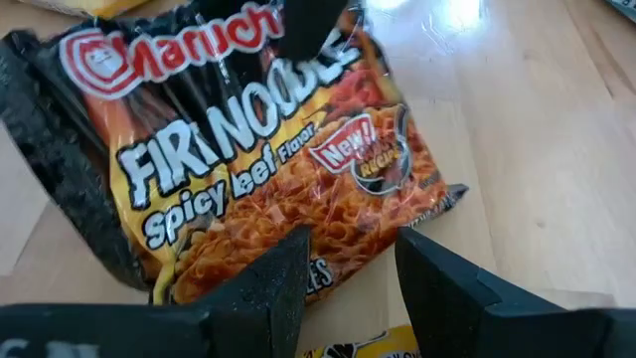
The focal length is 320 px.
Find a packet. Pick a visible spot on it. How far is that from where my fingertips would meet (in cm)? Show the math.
Where the fingertips would meet: pixel (350, 238), depth ≈ 11.0 cm
Packet: pixel (243, 144), depth ≈ 10.0 cm
Forward = object depth - fingertip depth = 10.0 - 11.0 = -1.0 cm
Right of the fingertips ≈ -3.4 cm
Down from the fingertips ≈ -3.1 cm
Distance = sqrt(forward^2 + right^2 + down^2) = sqrt((-1.0)^2 + (-3.4)^2 + (-3.1)^2) = 4.7 cm
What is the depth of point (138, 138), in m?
0.10
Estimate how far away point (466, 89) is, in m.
0.15
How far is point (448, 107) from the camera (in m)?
0.15
